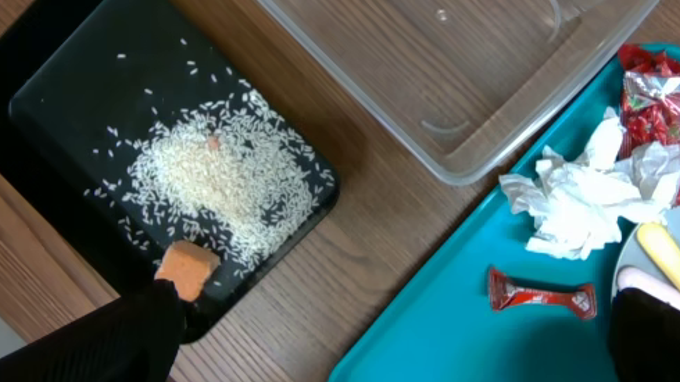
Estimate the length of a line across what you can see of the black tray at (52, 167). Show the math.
Actual size ≈ 18.2 cm
Edges: (29, 202), (199, 33)
Size in the image = √((199 - 29)² + (202 - 33)²) = 240 px
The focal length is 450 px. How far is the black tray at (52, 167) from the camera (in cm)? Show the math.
Distance from the camera = focal length · actual size / size in the image = 450 · 18.2 / 240 = 34.1 cm
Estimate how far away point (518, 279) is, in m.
0.364
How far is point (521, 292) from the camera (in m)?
0.342
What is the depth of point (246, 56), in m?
0.372
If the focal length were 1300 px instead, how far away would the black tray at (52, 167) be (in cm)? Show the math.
Distance from the camera = focal length · actual size / size in the image = 1300 · 18.2 / 240 = 98.6 cm
